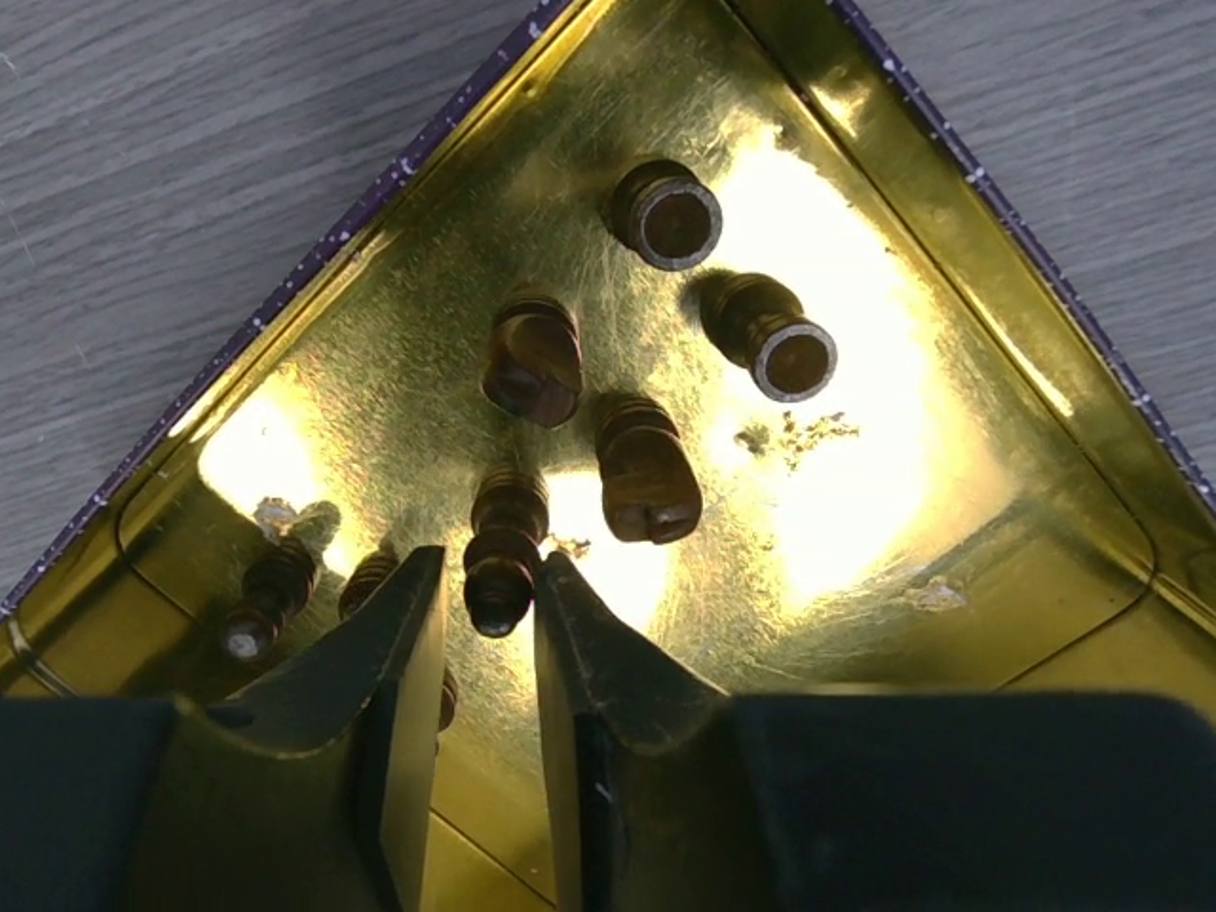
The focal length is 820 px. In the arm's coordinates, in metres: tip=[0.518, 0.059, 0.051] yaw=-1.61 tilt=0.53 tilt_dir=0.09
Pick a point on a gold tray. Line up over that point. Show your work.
Gold tray: pixel (966, 532)
Spot straight below the gripper: (484, 565)
Offset right in the image ≈ 0.100 m
Offset up in the image ≈ -0.004 m
Image right, in the arm's axes = (cos(yaw), sin(yaw)) = (cos(-1.61), sin(-1.61)) = (-0.039, -0.999)
Image up, in the arm's axes = (-sin(yaw), cos(yaw)) = (0.999, -0.039)
Move = offset right · image right + offset up · image up = 0.100 · (-0.039, -0.999) + (-0.004) · (0.999, -0.039) = (-0.008, -0.100) m
Target = tip + move = (0.518, 0.059) + (-0.008, -0.100) = (0.510, -0.041) m
Length of the move = √((-0.008)² + (-0.100)²) = 0.100 m
Lined up before moving (within 0.02 m)? 0.100 ≥ 0.02, so no
